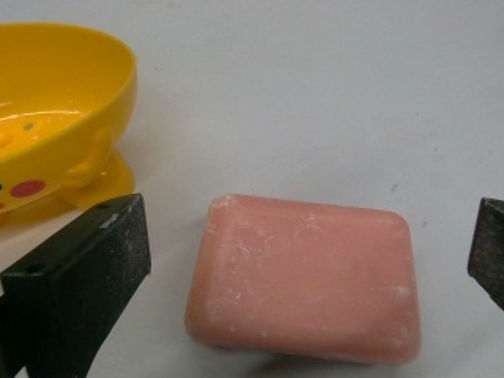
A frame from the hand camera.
How do I get the pink soap bar at (x=303, y=287) to the location of the yellow bowl at (x=38, y=82)? Answer in camera directions: left/right, up/down, forward/back. Roughly is fine.
11 centimeters to the left, 8 centimeters up, 4 centimeters forward
Would the robot find the pink soap bar narrow enough for its fingers, which open to 10 centimeters?
yep
